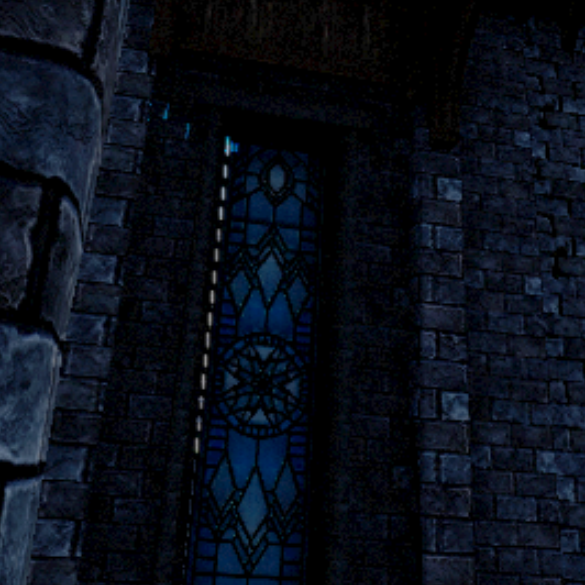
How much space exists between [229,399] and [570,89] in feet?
15.5

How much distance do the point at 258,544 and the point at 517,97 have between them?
16.0ft

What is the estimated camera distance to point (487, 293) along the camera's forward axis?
21.5ft

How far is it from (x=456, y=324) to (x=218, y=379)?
2.12 metres

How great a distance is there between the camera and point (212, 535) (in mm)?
6026

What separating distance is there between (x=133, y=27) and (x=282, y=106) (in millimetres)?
1580

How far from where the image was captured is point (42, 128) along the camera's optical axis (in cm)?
104

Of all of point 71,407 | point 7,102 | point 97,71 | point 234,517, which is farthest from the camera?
point 234,517

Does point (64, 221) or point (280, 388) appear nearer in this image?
point (64, 221)

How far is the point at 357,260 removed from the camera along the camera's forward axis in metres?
6.54

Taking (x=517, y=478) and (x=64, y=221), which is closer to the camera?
(x=64, y=221)

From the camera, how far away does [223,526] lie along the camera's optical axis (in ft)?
19.9

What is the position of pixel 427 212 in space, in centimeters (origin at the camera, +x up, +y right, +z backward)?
(77, 124, -650)

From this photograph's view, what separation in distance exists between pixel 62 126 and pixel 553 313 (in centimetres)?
625

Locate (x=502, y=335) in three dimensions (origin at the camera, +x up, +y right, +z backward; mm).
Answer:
(-332, 1860, -6500)

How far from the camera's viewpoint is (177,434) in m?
5.75

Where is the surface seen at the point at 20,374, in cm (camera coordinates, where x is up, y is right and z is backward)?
(-11, -38, -100)

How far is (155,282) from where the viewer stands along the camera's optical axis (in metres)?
6.06

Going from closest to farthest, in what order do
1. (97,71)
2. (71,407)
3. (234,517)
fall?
(97,71), (71,407), (234,517)

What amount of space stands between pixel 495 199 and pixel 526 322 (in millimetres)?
1179

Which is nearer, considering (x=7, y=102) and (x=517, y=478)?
(x=7, y=102)

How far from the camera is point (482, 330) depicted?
6.46 meters

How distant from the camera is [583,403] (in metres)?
6.55
